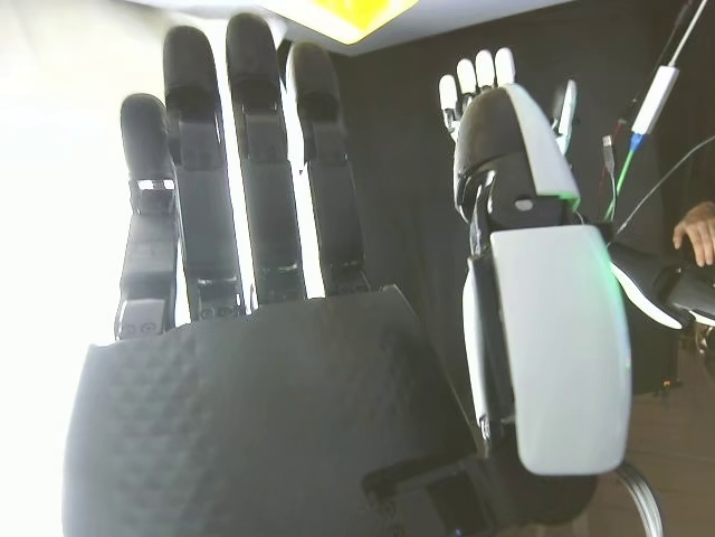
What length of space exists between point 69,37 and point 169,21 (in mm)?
133

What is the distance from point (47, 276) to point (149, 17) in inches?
13.22

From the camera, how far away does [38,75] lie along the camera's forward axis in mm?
331

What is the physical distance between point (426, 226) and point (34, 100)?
72.6 cm

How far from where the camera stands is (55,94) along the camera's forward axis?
13.57 inches

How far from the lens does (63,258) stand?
0.373m

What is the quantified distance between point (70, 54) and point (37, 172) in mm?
132

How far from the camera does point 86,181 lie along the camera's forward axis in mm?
380

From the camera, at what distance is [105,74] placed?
15.04 inches

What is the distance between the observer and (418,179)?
2.755 feet

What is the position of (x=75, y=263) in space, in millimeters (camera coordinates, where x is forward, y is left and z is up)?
(383, 316, 27)

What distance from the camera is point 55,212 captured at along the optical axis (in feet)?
1.186

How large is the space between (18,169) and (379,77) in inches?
27.20

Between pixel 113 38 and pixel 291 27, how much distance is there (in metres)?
0.289

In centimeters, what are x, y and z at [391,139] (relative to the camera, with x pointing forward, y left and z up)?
(81.9, -7.5, 34.3)

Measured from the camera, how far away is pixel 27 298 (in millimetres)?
349

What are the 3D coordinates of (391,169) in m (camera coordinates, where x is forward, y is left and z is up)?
(0.838, -0.077, 0.279)

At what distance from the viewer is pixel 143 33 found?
0.413 m
